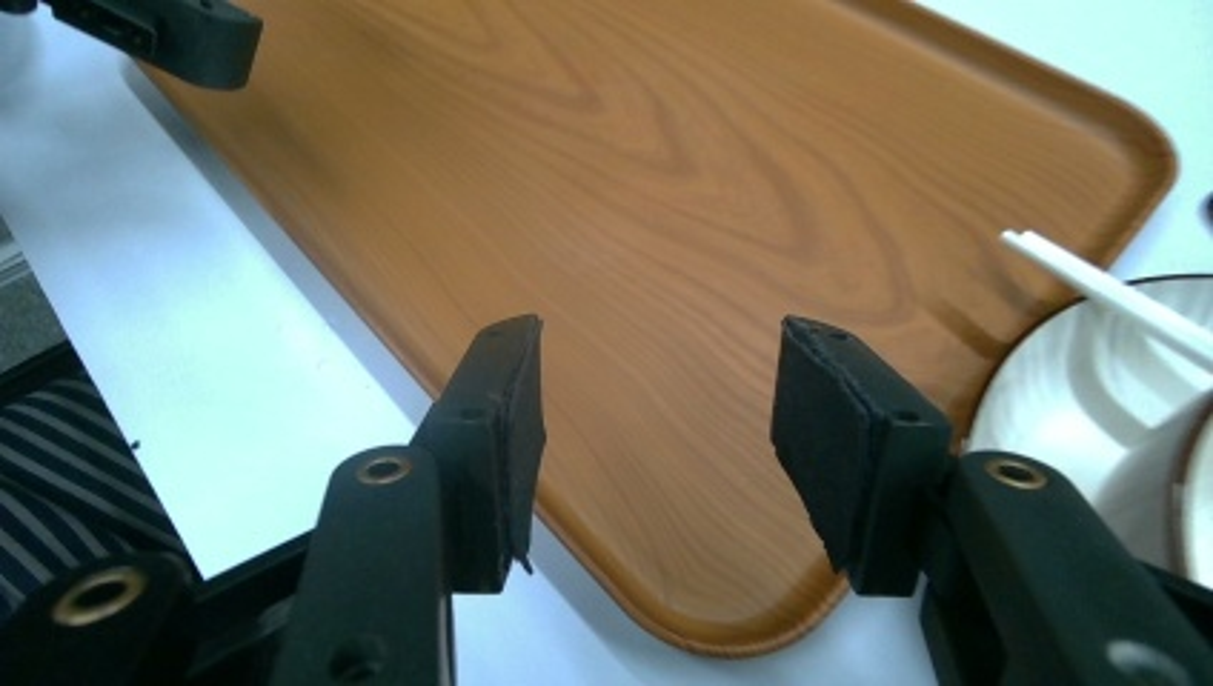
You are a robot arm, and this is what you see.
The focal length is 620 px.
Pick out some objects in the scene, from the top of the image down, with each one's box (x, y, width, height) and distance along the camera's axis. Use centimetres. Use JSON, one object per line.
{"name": "brown wooden tray", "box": [160, 0, 1013, 655], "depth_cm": 23.1}
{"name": "white chopstick", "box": [1001, 229, 212, 143], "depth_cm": 15.7}
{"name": "white bowl", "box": [967, 274, 246, 312], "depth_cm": 17.4}
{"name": "white cup", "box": [1096, 392, 117, 197], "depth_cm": 10.7}

